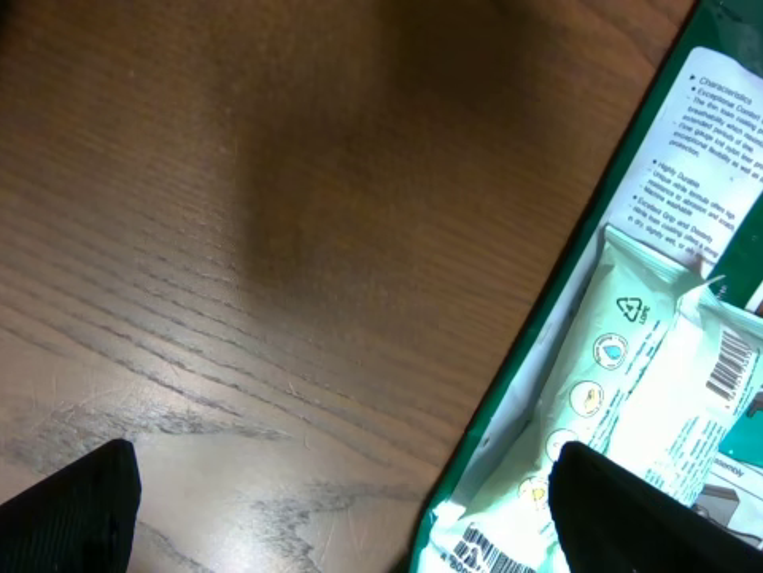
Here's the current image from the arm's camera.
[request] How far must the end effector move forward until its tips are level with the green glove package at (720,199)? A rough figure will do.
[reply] 5 inches
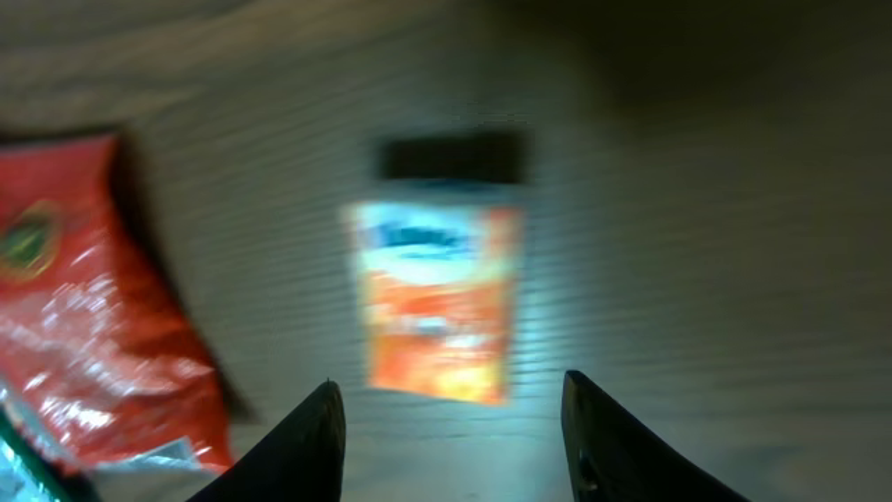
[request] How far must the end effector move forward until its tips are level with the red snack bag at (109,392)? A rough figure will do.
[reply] 3 inches
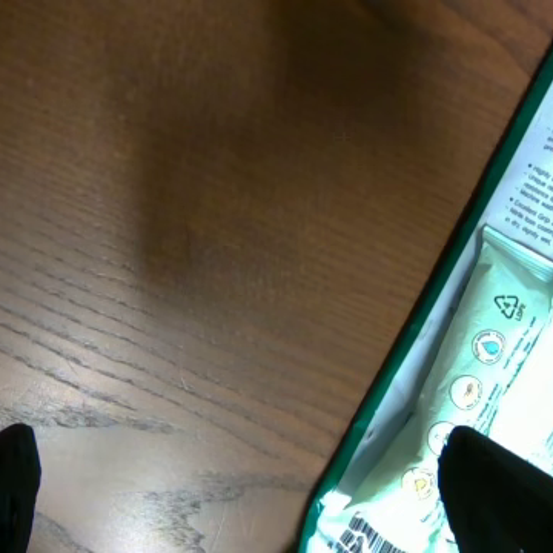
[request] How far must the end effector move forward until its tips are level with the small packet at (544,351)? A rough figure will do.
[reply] 3 inches
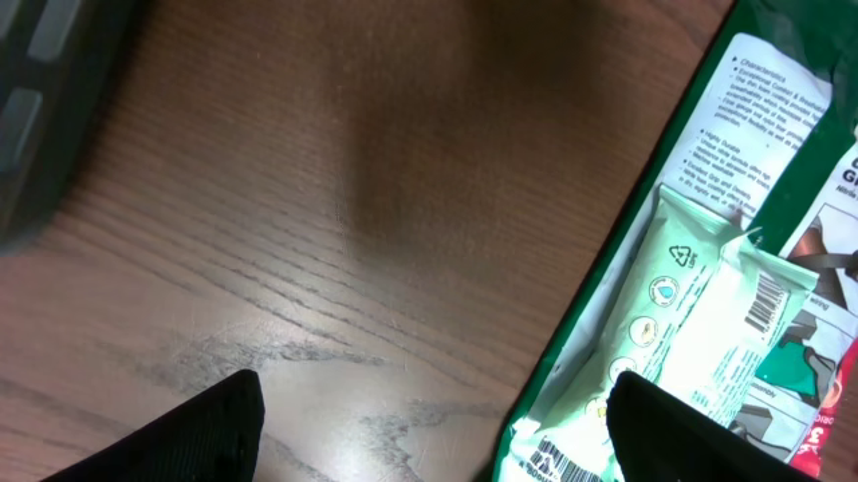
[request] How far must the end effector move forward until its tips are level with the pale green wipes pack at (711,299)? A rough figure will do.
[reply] 3 inches
